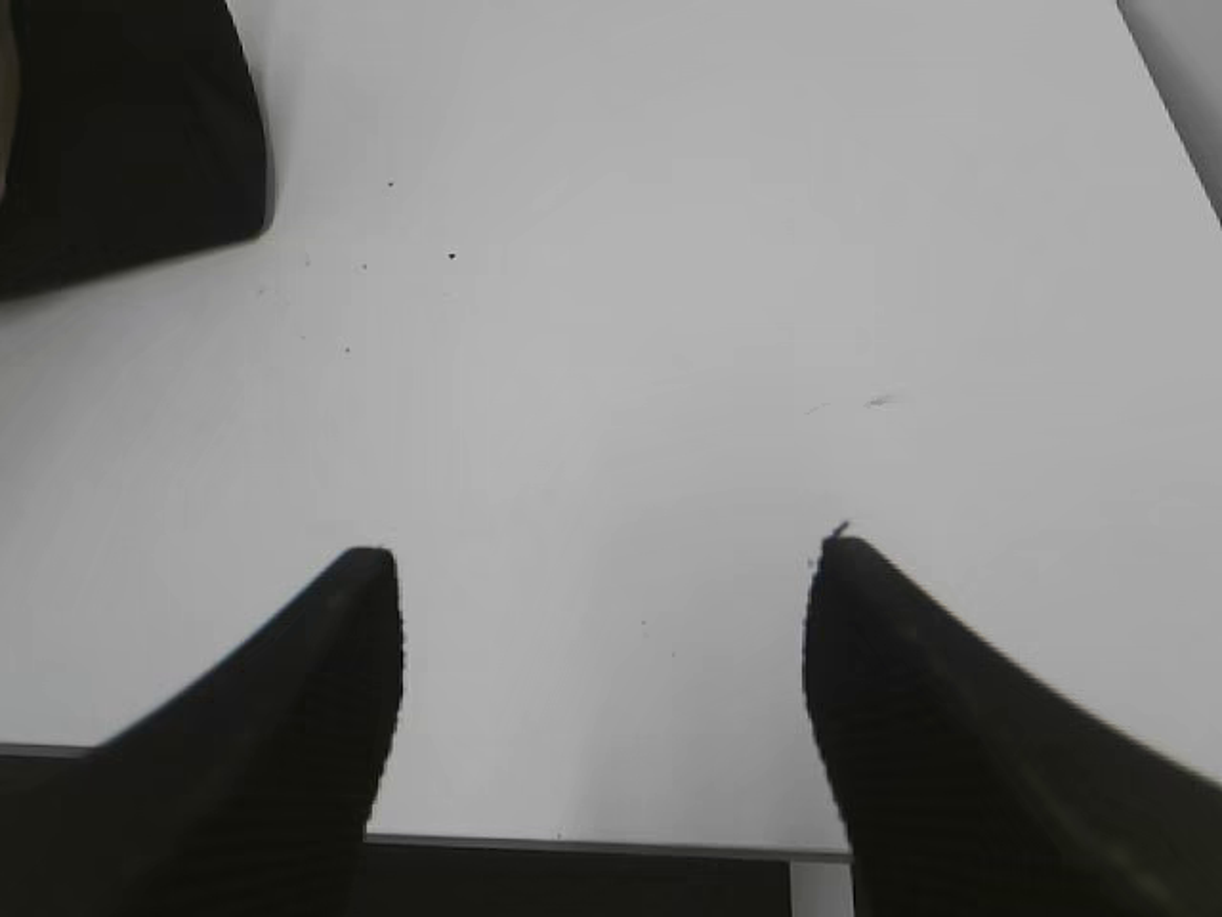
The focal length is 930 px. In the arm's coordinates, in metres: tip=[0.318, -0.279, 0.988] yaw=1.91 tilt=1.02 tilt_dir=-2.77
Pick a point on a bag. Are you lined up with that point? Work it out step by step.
Bag: at (125, 134)
Where the gripper would land if lowered straight down: (631, 891)
Gap right in the image: about -0.232 m
Gap up in the image: about 0.327 m
Image right, in the arm's axes = (cos(yaw), sin(yaw)) = (cos(1.91), sin(1.91)) = (-0.333, 0.943)
Image up, in the arm's axes = (-sin(yaw), cos(yaw)) = (-0.943, -0.333)
Move = gap right * image right + gap up * image up = -0.232 * (-0.333, 0.943) + 0.327 * (-0.943, -0.333) = (-0.231, -0.328) m
Target = tip + move = (0.318, -0.279) + (-0.231, -0.328) = (0.087, -0.607) m
Distance to move = sqrt((-0.231)^2 + (-0.328)^2) = 0.401 m
Lined up (within 0.02 m)? 0.401 >= 0.02, so no
